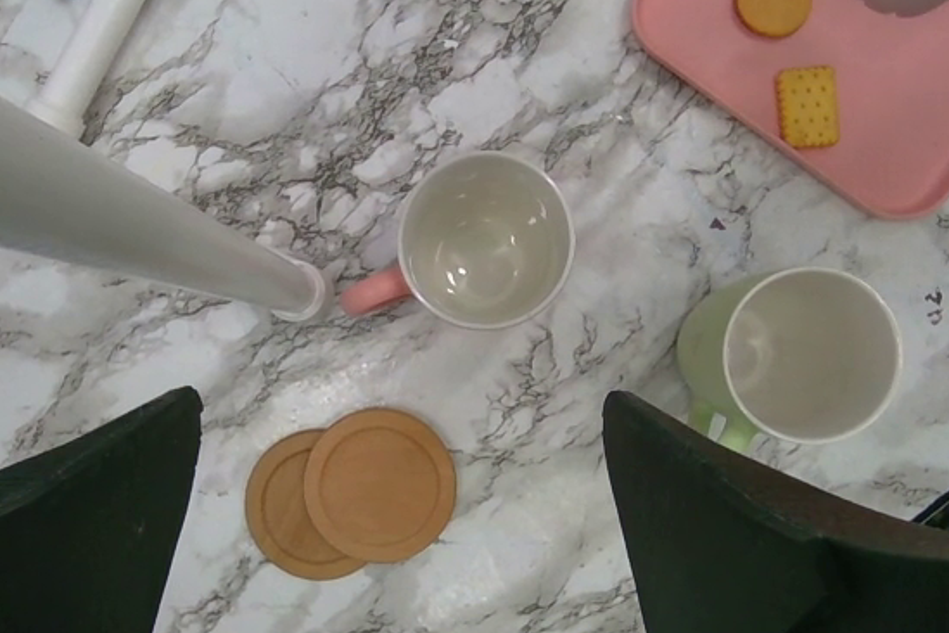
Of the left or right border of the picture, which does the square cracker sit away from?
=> left
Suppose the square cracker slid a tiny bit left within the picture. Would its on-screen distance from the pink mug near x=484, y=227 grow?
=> no
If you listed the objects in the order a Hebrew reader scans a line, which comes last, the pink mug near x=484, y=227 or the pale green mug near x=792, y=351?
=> the pink mug
